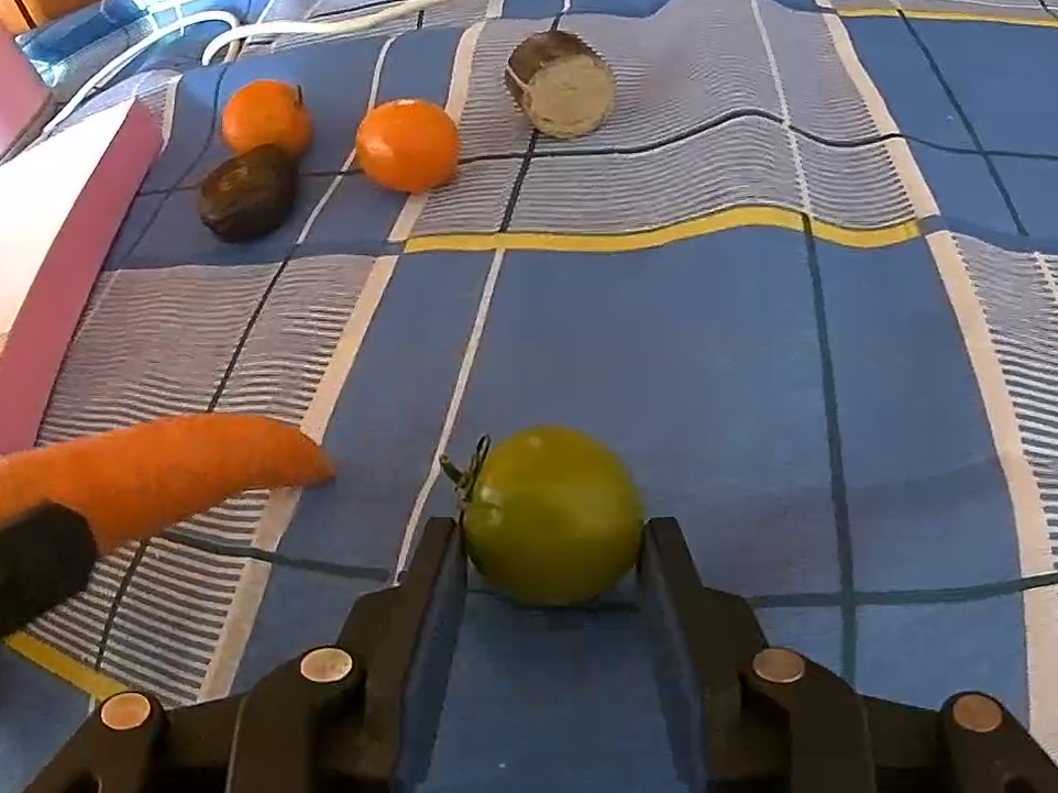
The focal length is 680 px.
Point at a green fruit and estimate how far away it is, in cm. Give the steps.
Pixel: (549, 503)
Edges: (530, 428), (572, 604)
Span in pixels = sqrt((572 - 530)^2 + (604 - 428)^2) = 181 px
Actual span ≈ 3.2 cm
Depth = focal length * actual span / span in pixels = 680 * 3.2 / 181 = 12.0 cm
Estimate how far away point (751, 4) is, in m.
0.253
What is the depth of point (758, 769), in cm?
6.4
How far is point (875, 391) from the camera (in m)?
0.146
